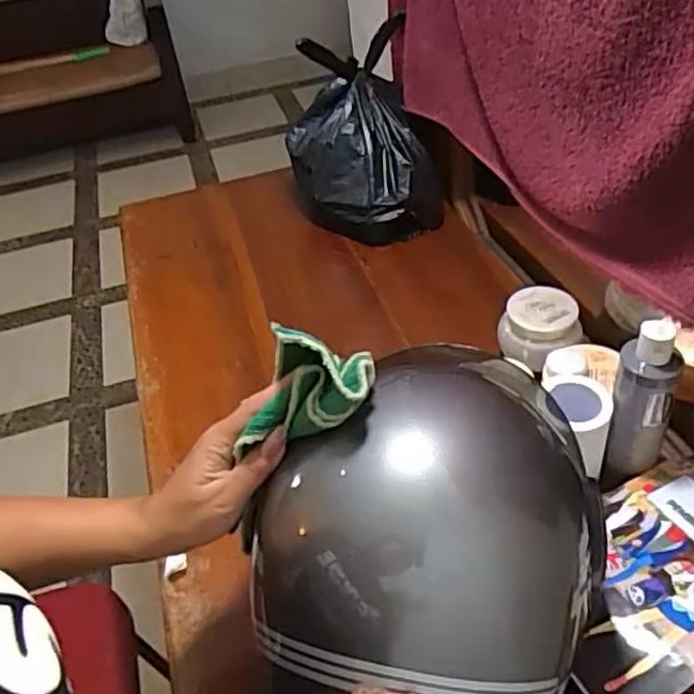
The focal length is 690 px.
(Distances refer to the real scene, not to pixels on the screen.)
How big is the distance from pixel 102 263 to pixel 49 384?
0.71 metres

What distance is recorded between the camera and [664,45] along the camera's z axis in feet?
1.66

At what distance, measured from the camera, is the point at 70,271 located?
2717mm

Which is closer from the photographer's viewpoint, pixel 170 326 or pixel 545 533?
pixel 545 533

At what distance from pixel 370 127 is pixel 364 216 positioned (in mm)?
129

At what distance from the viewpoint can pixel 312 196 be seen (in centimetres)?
104.6

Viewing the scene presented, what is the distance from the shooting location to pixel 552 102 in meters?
0.67

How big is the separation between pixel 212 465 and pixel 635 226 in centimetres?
40.4

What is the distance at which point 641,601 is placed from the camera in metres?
0.53

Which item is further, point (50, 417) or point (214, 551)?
point (50, 417)

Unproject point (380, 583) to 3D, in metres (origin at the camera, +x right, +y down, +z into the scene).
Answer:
(0.020, 0.142, 0.424)

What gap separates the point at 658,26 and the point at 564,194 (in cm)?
19.3

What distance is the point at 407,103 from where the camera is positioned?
38.27 inches

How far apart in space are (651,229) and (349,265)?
1.495 feet

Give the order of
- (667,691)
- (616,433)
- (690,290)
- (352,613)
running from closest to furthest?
(352,613) → (667,691) → (690,290) → (616,433)

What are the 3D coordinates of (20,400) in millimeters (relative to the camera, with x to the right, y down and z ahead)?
(-1034, 168, 2235)

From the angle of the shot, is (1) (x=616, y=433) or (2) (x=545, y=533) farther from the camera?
(1) (x=616, y=433)

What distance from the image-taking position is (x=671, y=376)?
56.0 cm

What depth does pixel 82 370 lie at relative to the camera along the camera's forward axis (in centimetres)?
216.4

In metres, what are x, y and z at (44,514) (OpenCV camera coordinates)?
(-0.198, 0.110, 0.464)

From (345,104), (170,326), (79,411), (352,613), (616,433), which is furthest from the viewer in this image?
(79,411)

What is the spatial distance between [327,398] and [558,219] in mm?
400

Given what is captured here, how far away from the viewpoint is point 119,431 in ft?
6.63
